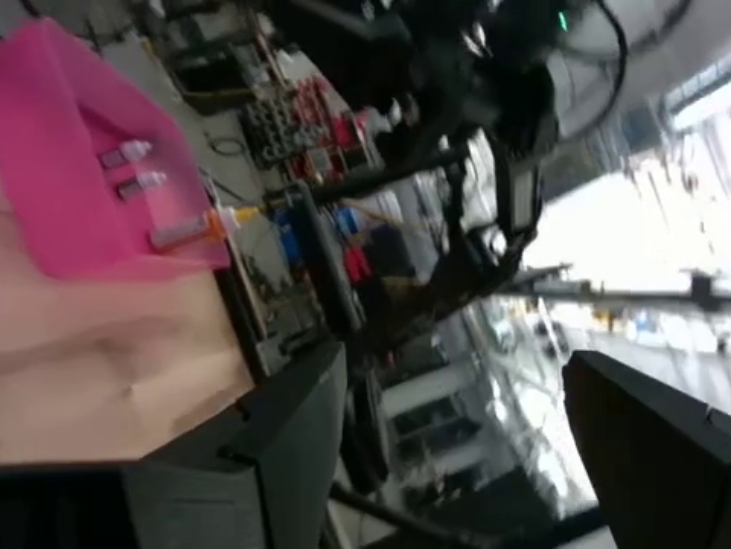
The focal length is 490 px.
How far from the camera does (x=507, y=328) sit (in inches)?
162.36

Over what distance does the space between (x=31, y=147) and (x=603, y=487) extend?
417 mm

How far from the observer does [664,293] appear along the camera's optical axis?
3.109 m

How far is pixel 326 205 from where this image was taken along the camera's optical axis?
114.5cm

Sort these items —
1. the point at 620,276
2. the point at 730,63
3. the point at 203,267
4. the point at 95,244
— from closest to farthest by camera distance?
the point at 95,244 → the point at 203,267 → the point at 730,63 → the point at 620,276

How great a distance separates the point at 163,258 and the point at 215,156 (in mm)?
3498

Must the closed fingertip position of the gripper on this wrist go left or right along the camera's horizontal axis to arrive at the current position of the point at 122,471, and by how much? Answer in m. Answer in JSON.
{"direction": "left", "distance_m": 0.038}

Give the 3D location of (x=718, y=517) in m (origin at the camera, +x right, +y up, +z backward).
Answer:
(0.044, -0.030, -0.057)

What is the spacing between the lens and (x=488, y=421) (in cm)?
398.1

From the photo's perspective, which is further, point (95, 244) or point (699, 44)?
point (699, 44)

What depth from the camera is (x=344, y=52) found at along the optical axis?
11.74 inches

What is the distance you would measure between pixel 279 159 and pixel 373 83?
3.612 meters

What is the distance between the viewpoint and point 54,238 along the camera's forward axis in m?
0.372

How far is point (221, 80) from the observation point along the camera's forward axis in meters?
3.695

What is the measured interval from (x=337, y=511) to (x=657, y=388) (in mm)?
757

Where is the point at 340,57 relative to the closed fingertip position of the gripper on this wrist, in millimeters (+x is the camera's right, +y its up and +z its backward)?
(-36, 151, -194)

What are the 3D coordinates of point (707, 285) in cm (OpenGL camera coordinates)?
(211.0, -6.9, -282.9)

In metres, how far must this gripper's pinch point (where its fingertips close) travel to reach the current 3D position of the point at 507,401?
4.192

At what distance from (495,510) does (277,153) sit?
2.950 m

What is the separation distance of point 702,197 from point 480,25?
3.060 m

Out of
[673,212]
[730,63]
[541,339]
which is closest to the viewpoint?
[730,63]

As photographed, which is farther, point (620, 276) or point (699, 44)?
point (620, 276)

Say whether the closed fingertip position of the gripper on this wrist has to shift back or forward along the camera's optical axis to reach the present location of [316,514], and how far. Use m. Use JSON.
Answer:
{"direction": "back", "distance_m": 0.024}

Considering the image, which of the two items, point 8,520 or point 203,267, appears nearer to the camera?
point 8,520

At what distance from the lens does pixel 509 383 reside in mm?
4031

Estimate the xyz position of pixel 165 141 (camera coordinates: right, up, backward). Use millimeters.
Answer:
(-236, 158, -612)

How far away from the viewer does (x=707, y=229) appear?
2720mm
